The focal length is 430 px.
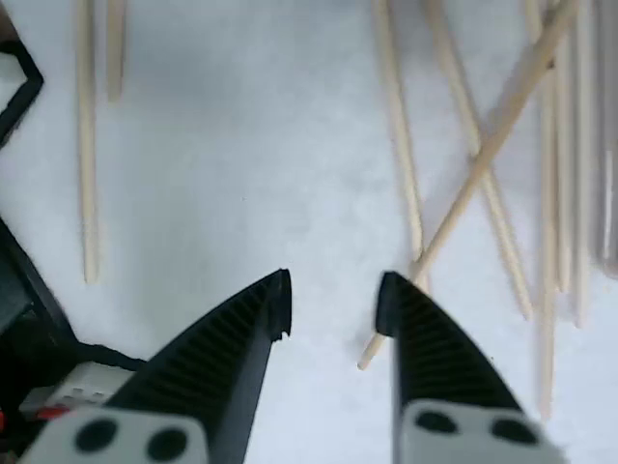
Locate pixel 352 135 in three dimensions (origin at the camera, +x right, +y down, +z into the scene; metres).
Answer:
(0.014, -0.041, 0.184)

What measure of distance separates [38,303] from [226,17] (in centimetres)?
16.6

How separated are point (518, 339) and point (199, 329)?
0.187 meters

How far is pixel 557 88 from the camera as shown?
0.578ft

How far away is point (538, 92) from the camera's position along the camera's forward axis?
0.177 meters

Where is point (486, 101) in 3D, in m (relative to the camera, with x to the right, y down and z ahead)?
(0.068, -0.054, 0.178)

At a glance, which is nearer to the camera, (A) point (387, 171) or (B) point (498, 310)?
(A) point (387, 171)

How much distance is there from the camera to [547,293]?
0.716 ft

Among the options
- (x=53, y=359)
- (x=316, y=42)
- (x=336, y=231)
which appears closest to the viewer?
(x=316, y=42)

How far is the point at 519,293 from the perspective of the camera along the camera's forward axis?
8.60 inches

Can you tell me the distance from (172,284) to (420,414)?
0.166 m

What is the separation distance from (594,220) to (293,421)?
195mm

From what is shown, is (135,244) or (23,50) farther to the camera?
(135,244)

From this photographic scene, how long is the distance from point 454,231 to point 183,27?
0.143 m

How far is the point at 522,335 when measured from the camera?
0.756 ft

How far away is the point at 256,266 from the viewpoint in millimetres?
212

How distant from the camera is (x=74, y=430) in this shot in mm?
73

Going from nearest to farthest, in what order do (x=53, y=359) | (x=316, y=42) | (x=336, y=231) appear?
(x=316, y=42)
(x=336, y=231)
(x=53, y=359)

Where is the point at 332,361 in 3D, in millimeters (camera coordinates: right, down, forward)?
(8, 71, 239)

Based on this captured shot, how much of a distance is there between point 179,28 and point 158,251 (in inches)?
3.92

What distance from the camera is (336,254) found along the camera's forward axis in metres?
0.209

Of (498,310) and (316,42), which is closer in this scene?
(316,42)

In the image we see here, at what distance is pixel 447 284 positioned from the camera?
21.6 cm
